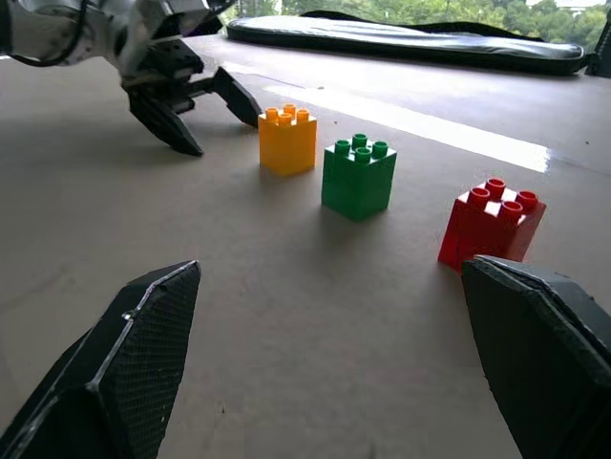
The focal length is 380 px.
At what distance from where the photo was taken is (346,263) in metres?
0.193

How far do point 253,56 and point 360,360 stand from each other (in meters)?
0.609

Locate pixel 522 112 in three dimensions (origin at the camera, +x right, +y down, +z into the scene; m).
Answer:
(0.238, -0.125, 0.397)

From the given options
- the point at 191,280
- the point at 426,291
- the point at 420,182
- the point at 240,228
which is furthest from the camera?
the point at 420,182

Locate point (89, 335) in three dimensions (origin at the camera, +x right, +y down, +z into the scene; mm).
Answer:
(-36, 18, 64)

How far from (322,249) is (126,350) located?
14.6 centimetres

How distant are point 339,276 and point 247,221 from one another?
2.70 inches

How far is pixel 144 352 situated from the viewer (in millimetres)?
69

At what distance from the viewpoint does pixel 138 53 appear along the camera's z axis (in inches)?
11.71

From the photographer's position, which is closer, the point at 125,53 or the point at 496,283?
the point at 496,283

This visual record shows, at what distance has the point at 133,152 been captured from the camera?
0.975 ft

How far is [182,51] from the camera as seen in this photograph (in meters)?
0.312

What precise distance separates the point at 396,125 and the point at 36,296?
312mm

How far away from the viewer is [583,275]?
0.588 feet

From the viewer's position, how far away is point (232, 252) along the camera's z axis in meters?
0.197

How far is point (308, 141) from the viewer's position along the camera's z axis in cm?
27.7

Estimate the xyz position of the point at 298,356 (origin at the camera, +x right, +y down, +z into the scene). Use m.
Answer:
(0.000, 0.049, 0.146)

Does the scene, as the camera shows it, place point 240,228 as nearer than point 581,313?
No

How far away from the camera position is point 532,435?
68mm

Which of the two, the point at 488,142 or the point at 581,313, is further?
the point at 488,142

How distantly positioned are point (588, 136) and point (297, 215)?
0.972ft

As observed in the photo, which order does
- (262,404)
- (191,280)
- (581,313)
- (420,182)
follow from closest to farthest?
(581,313) < (191,280) < (262,404) < (420,182)
